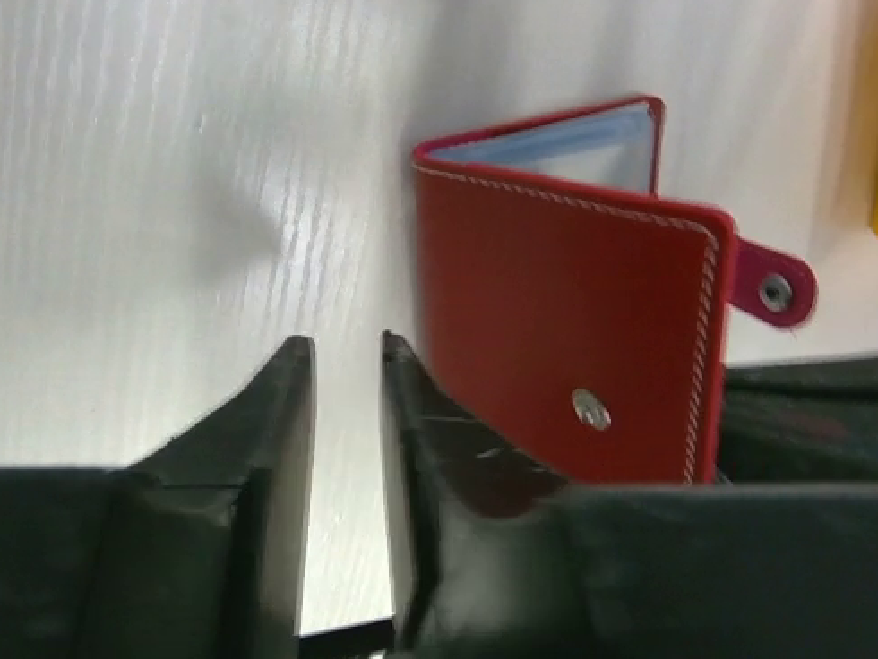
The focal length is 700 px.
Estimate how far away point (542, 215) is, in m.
0.14
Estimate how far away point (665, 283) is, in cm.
12.4
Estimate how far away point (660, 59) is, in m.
0.20
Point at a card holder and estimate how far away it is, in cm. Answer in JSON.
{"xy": [579, 292], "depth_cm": 14.1}
